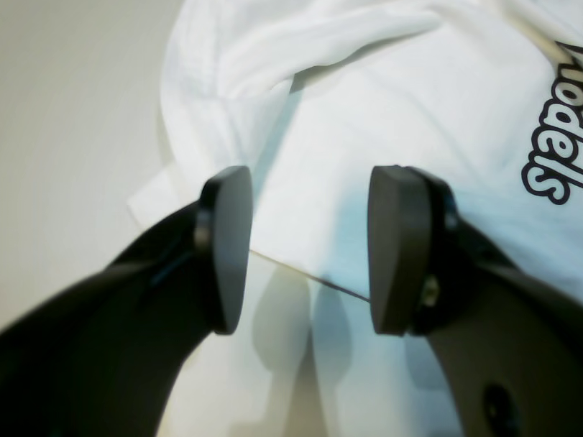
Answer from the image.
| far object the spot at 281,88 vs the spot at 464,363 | The spot at 281,88 |
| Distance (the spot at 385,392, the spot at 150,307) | 149 mm |
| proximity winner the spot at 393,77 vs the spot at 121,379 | The spot at 121,379 |
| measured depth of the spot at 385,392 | 187 mm |
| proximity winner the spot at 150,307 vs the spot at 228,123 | The spot at 150,307 |
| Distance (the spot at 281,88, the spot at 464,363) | 176 mm |
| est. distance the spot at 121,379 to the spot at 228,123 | 165 mm |
